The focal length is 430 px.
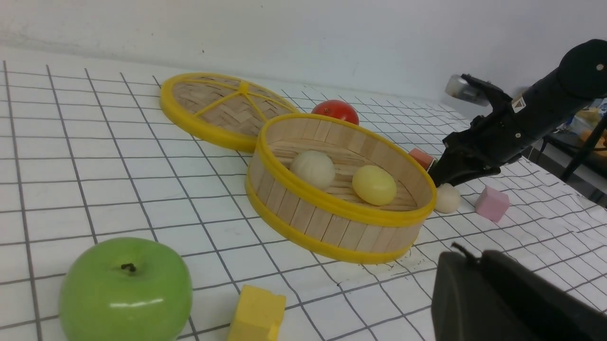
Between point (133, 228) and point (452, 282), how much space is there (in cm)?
33.8

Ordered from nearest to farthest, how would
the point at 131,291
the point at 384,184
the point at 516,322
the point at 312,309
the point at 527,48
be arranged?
the point at 516,322, the point at 131,291, the point at 312,309, the point at 384,184, the point at 527,48

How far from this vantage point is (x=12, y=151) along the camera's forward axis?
413 millimetres

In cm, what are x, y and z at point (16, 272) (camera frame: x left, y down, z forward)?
(20.7, 6.9, 30.7)

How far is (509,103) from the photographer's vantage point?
50.5 centimetres

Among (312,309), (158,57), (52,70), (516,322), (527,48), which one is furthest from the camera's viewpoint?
(527,48)

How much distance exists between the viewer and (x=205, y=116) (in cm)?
56.6

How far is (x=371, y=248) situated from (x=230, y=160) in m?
0.210

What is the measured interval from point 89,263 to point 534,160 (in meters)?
1.328

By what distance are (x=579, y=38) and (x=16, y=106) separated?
1.442 m

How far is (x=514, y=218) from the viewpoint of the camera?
673mm

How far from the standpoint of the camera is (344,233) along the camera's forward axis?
0.425 meters

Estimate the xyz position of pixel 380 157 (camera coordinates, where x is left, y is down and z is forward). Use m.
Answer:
(-0.102, -0.025, 0.587)

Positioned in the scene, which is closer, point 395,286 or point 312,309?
point 312,309

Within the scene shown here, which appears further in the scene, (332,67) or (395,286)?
(332,67)

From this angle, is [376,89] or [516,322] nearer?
[516,322]

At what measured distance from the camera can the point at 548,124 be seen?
0.467 m

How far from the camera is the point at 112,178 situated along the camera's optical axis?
42.9cm

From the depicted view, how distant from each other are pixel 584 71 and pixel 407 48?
22.88 inches

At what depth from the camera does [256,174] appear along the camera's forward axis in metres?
0.465

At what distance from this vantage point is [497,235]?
60.5 cm

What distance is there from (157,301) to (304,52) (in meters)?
0.676

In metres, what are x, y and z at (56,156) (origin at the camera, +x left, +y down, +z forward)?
(0.248, -0.019, 0.428)
